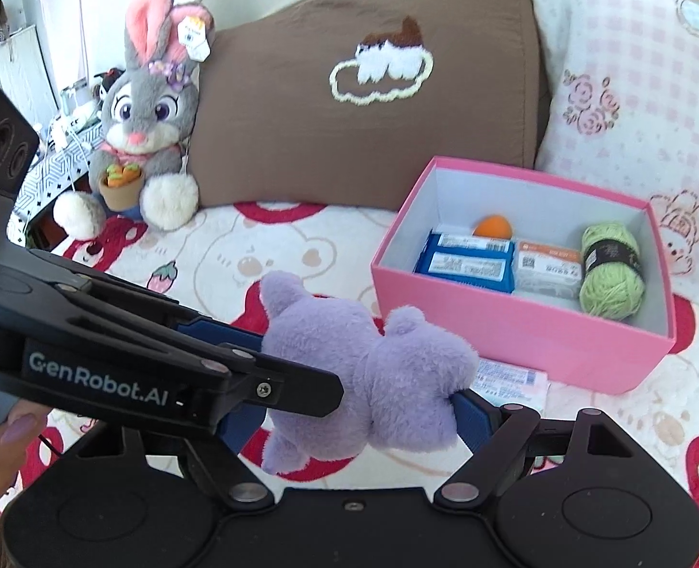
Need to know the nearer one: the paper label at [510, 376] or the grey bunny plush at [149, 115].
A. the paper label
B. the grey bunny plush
A

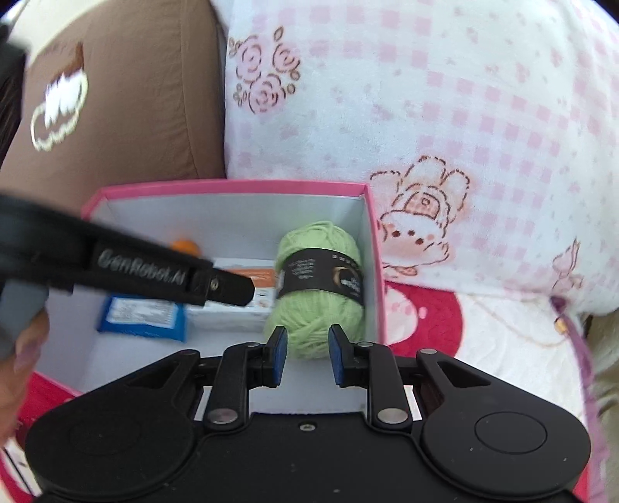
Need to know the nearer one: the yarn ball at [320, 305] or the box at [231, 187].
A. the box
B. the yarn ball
B

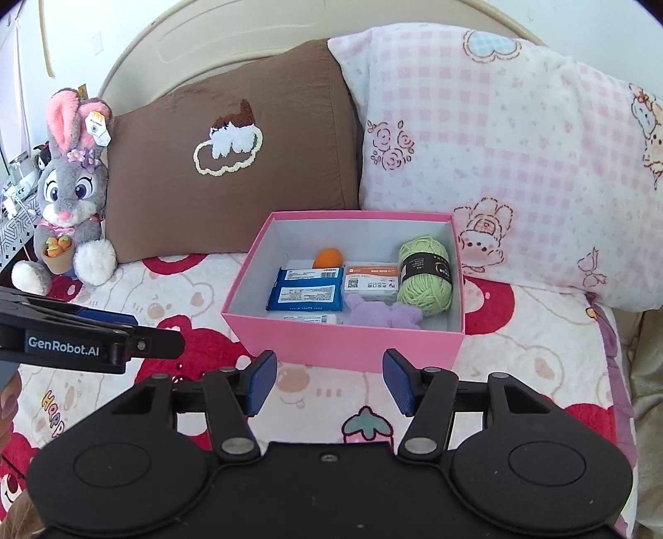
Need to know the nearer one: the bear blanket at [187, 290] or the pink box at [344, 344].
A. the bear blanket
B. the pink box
B

